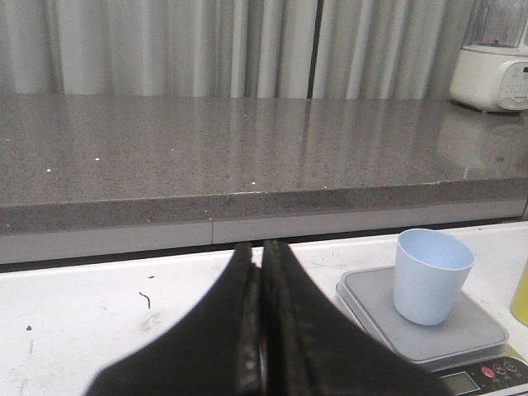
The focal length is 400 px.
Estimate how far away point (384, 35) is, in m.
1.242
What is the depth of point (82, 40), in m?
1.021
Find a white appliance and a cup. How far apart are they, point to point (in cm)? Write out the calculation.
White appliance: at (490, 77), depth: about 115.1 cm
Cup: at (435, 255), depth: about 44.9 cm
Offset in the image plane: about 58.2 cm
Depth offset = 115.1 - 44.9 = 70.2 cm
Total distance = sqrt(offset in the image plane^2 + depth offset^2) = sqrt(58.2^2 + 70.2^2) = 91.2 cm
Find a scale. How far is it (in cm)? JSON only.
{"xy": [466, 350], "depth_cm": 41.2}
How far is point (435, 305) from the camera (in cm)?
41.8
